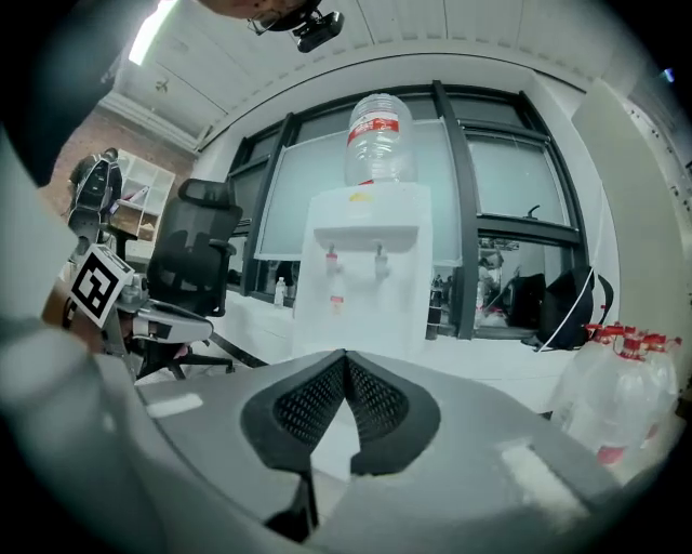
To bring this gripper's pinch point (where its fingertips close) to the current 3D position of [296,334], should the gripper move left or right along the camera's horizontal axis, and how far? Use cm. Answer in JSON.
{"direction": "left", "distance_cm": 11.4}

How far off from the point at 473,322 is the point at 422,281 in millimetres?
712

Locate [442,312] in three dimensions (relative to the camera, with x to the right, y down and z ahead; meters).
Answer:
(0.564, 0.219, 0.874)

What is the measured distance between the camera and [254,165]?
4.959 feet

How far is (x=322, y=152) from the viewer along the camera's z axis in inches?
50.14

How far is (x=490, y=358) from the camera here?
492 mm

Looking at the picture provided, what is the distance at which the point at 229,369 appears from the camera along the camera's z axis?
2.459 feet

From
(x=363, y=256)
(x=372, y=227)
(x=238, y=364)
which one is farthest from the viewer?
(x=238, y=364)

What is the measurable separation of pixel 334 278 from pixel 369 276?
0.271 ft

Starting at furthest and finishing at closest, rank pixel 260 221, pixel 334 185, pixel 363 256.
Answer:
pixel 260 221 > pixel 334 185 > pixel 363 256

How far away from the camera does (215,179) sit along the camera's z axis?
64.52 inches

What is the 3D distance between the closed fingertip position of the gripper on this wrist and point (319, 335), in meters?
0.29

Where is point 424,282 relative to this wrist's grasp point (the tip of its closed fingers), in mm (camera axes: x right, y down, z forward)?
(147, -38, 174)

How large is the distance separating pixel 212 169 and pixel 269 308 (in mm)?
2103

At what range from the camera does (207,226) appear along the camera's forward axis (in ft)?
2.57

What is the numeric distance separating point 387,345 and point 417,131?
1.50 meters

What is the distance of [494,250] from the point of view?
79.3 cm

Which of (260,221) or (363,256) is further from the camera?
(260,221)

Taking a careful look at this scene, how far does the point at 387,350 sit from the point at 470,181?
105.8 cm

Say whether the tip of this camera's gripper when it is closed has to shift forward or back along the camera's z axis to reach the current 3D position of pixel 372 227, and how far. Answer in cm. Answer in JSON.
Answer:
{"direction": "forward", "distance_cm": 21.5}

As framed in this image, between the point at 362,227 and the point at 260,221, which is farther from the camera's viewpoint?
the point at 260,221

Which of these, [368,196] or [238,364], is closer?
[368,196]

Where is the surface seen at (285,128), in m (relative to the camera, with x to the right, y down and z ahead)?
(-0.694, -1.678, 1.450)

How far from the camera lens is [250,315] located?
90.4cm

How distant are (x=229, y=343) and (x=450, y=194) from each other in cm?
178.4

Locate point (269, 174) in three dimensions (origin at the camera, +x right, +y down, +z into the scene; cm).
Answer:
(-76.9, -100.2, 141.4)

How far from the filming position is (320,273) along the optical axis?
39.3cm
